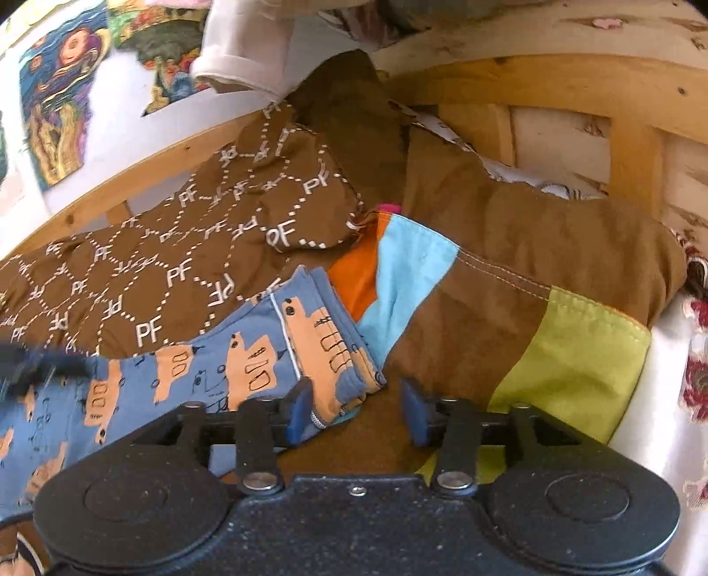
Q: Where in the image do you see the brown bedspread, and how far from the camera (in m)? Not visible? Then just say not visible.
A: (x=132, y=275), 0.348 meters
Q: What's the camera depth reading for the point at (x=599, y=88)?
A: 0.173 meters
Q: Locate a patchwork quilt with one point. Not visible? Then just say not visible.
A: (x=575, y=367)
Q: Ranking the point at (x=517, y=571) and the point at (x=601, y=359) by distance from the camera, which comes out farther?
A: the point at (x=601, y=359)
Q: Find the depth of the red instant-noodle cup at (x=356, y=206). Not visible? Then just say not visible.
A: not visible
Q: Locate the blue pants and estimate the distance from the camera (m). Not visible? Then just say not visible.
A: (x=248, y=372), 0.217 meters
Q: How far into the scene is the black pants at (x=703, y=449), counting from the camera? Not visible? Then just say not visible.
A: not visible
